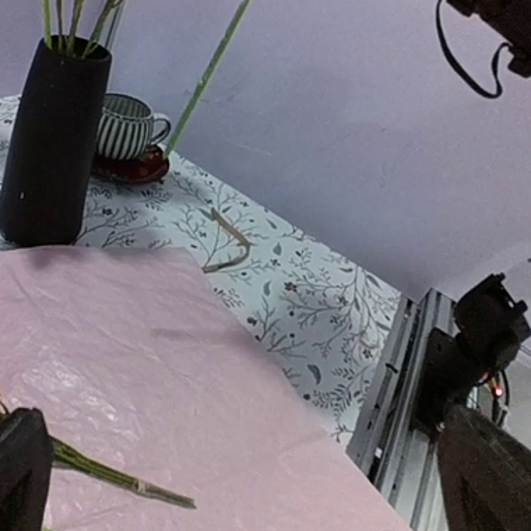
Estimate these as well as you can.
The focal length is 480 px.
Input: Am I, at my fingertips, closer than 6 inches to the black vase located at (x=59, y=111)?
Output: no
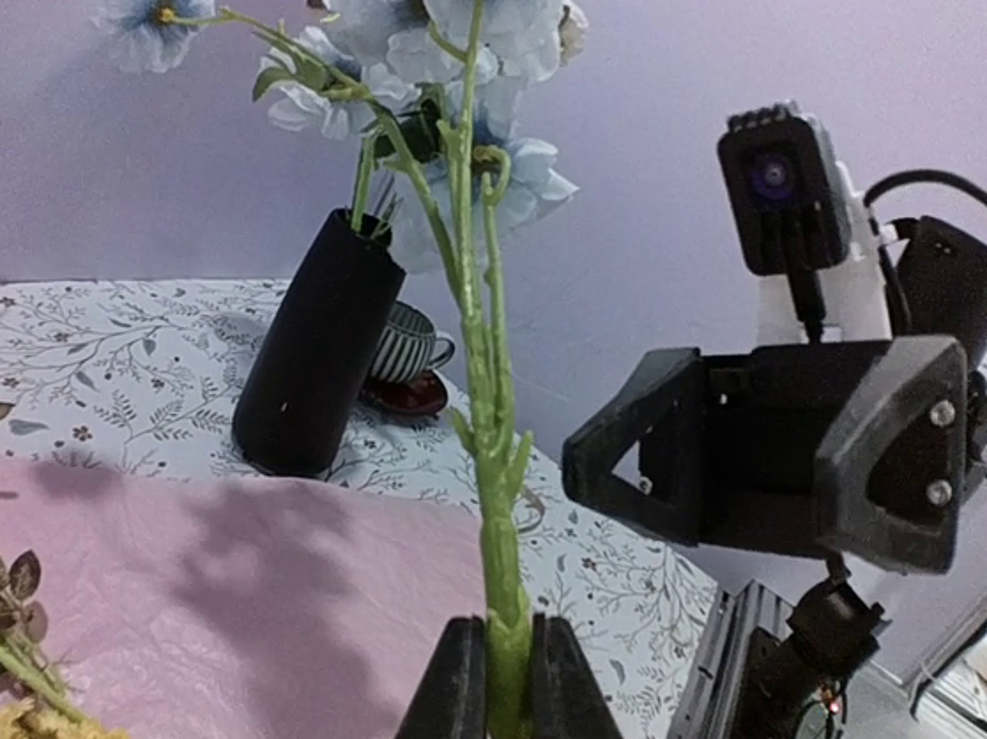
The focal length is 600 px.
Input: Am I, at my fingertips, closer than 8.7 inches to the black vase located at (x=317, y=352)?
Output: no
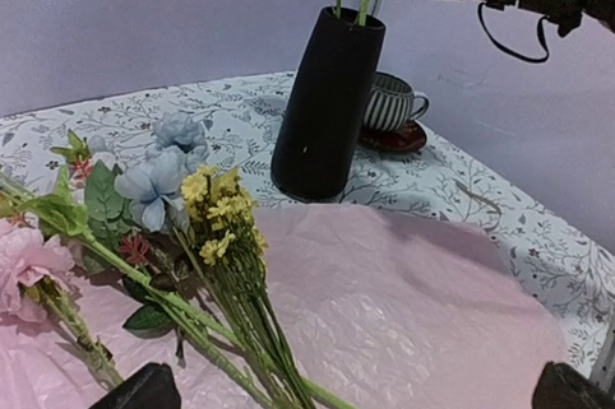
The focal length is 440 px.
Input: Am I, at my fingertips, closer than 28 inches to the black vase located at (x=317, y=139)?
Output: yes
